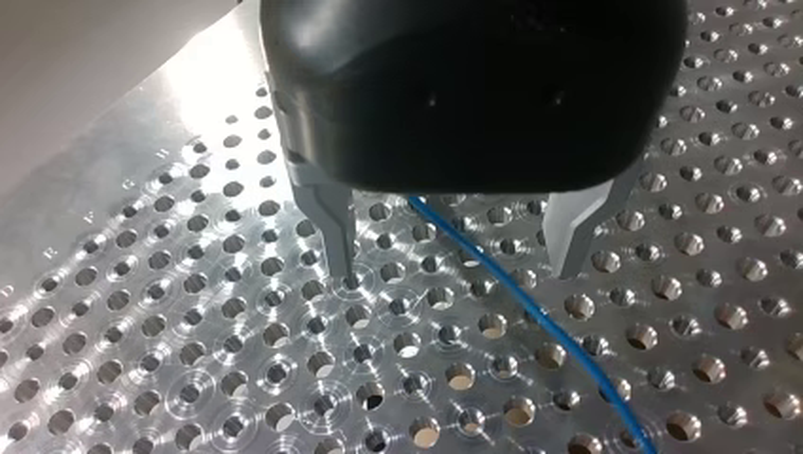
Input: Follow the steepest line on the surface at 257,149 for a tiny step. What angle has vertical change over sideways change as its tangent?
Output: 0°.
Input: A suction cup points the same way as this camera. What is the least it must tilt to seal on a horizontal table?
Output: 37°.
